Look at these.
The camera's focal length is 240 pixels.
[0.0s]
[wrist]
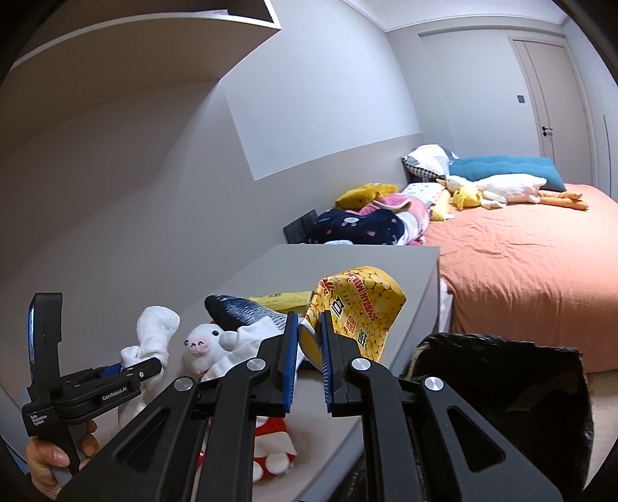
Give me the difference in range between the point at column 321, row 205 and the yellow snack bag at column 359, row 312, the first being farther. 77.5 centimeters
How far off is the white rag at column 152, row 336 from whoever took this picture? 21.1 centimeters
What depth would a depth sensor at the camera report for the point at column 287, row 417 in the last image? 22.5 centimeters
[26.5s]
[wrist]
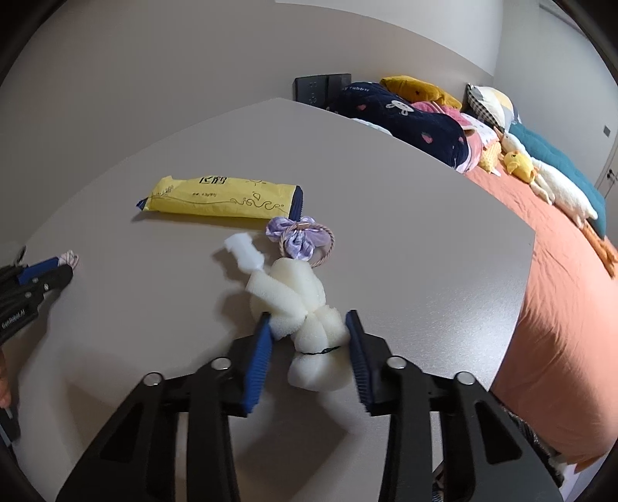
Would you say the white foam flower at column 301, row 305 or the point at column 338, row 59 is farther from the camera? the point at column 338, row 59
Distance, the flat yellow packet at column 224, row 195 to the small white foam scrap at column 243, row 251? 5.4 centimeters
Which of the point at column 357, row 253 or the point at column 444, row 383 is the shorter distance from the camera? the point at column 444, row 383
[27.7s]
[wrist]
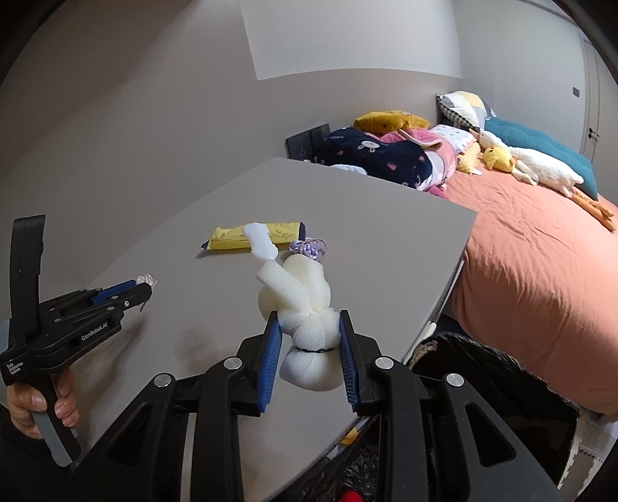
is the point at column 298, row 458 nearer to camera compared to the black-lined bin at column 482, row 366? yes
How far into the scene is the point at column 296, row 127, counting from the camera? 58.2 centimeters
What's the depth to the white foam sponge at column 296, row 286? 12.5 centimeters
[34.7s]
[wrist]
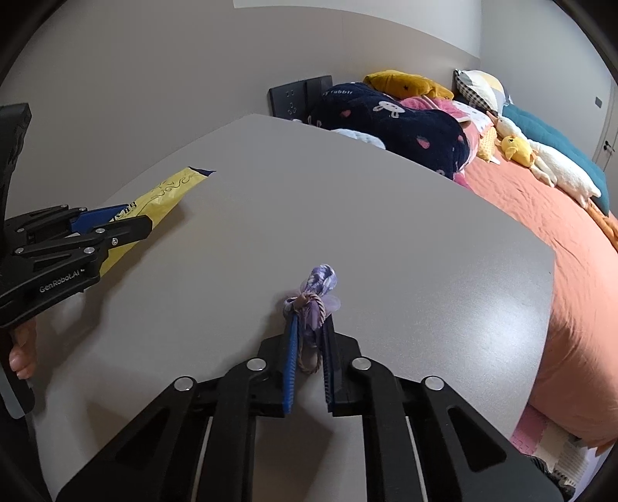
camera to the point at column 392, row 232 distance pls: 16.9 centimeters
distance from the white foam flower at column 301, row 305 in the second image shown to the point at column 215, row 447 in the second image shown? 7.8 centimeters
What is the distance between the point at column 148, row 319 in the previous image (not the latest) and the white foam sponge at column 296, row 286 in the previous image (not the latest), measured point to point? 25.5 centimeters
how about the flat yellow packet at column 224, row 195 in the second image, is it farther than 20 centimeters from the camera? no
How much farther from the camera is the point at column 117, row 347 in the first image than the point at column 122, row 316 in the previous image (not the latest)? 25.3 centimeters
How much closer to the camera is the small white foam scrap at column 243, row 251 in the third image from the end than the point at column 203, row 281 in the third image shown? 14.2 centimeters
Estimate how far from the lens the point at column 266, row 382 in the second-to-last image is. 7.4 centimeters
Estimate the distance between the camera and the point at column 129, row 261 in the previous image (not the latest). 36.2 centimeters
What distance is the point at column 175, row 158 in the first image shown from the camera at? 48.3 centimeters
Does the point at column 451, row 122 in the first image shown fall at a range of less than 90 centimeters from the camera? no
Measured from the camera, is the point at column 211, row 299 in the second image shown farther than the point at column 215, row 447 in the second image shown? yes
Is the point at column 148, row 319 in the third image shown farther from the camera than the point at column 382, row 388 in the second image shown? yes
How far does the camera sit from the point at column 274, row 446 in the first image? 17.2 centimeters
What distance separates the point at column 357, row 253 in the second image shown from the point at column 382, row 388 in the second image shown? 10.4 centimeters
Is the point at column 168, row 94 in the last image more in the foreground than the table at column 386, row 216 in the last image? no
